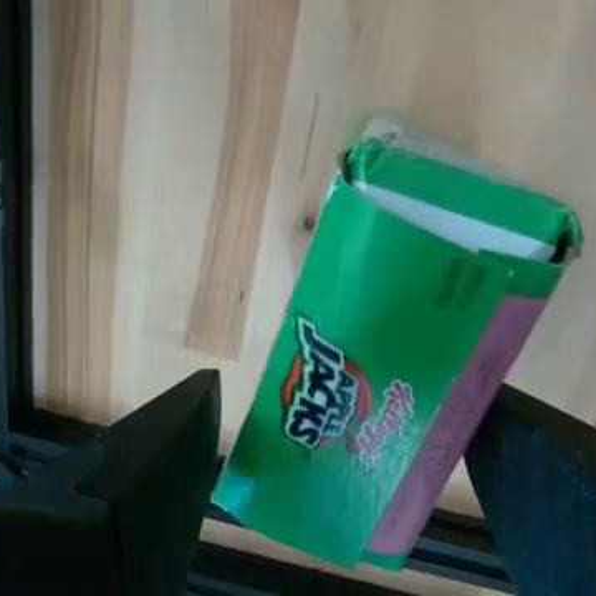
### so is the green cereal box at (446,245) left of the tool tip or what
No.

